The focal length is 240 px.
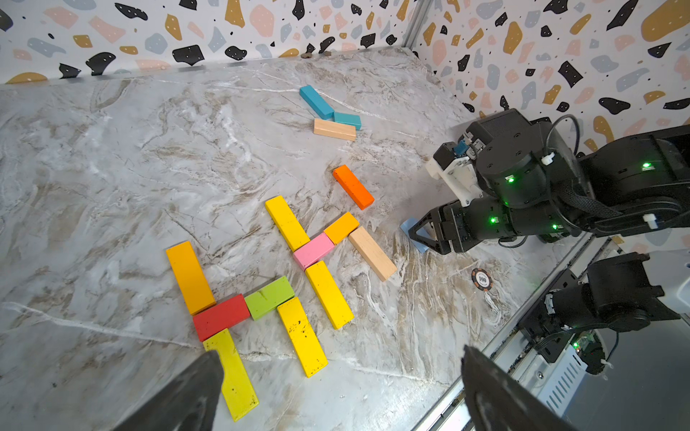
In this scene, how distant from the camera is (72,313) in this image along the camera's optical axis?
0.274 meters

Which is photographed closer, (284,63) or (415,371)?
(415,371)

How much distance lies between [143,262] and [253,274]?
0.137 metres

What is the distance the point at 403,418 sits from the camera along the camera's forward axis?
1.015ft

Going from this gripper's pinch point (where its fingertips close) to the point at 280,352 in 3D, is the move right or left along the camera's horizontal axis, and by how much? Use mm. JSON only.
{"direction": "left", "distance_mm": 77}

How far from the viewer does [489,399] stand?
75 millimetres

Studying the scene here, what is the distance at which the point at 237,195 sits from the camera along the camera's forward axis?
390 millimetres

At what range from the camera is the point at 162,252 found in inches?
12.82

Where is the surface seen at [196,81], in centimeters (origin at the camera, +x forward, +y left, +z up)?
(47.7, 28.5, 26.4)

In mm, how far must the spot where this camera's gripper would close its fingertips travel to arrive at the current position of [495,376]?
52

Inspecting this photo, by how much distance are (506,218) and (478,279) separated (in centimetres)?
17.5

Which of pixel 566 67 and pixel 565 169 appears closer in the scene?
pixel 565 169

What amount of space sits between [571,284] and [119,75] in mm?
920

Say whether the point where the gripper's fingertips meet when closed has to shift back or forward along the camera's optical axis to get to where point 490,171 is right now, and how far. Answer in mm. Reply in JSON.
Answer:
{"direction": "forward", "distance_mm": 161}

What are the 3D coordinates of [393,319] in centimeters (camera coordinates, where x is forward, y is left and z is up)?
(36.4, -7.9, -13.4)

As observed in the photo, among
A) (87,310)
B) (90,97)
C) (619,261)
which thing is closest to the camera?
(87,310)

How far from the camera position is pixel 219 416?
0.266 metres

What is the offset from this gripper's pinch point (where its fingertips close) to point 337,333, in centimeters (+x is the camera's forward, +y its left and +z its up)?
(24.0, 0.5, -9.1)

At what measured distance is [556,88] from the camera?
1.888ft

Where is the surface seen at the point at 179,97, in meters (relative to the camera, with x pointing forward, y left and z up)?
(0.450, 0.300, 0.221)

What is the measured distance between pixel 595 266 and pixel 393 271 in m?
0.307

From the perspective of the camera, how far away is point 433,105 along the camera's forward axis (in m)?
0.663

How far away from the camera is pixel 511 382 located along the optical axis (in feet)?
0.239

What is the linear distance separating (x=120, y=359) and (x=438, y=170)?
456 mm

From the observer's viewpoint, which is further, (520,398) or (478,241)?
(478,241)

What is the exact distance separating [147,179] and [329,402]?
39.3 centimetres

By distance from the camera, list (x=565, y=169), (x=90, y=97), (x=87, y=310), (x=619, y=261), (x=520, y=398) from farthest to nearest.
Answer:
(x=90, y=97) → (x=619, y=261) → (x=87, y=310) → (x=565, y=169) → (x=520, y=398)
